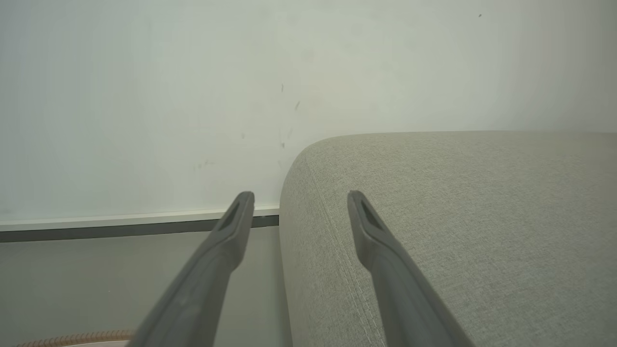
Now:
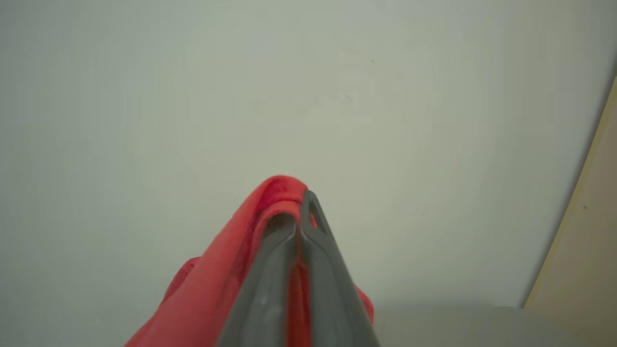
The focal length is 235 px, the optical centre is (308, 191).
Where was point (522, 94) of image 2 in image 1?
out of view
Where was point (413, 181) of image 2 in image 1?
out of view
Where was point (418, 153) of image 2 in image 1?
out of view
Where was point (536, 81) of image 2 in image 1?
out of view
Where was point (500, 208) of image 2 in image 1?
out of view
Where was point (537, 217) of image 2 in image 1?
out of view
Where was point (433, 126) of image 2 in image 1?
out of view
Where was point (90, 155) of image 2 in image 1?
out of view
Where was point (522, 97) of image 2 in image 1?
out of view
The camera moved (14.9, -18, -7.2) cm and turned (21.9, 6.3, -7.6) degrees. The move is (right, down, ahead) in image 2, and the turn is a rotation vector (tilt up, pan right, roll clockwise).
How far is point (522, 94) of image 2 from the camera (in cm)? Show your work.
In image 1: out of view, so can't triangulate
Depth ≈ 52.7 cm
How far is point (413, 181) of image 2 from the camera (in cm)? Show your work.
In image 1: out of view, so can't triangulate
Depth ≈ 58.7 cm
